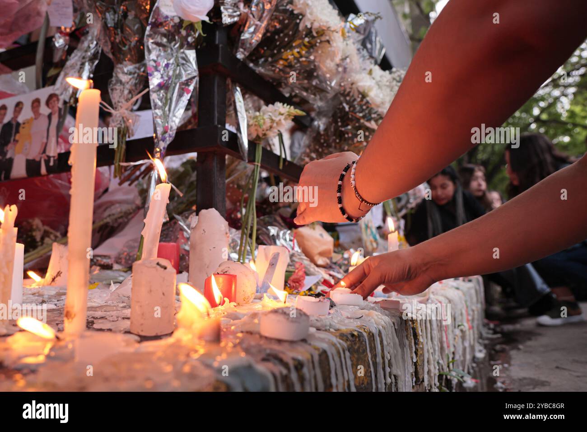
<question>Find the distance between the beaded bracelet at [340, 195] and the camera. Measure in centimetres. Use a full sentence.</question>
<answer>From the viewpoint of this photo, the beaded bracelet at [340, 195] is 53.1 centimetres away.</answer>
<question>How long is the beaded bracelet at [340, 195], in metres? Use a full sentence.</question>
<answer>In the real world, the longest dimension of the beaded bracelet at [340, 195] is about 0.060 metres.</answer>
